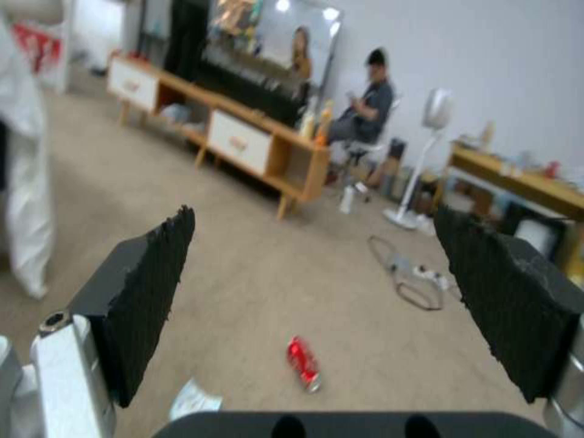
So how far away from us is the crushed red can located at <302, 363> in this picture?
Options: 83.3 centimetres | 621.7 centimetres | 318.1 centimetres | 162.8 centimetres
83.3 centimetres

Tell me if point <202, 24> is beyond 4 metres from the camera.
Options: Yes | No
No

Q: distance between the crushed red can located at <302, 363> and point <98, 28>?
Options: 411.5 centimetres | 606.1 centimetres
411.5 centimetres

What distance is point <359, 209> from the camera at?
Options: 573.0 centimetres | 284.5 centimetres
284.5 centimetres

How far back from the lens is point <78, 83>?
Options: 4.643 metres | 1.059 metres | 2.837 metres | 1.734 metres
2.837 metres

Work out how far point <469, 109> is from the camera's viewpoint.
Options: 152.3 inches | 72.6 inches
152.3 inches

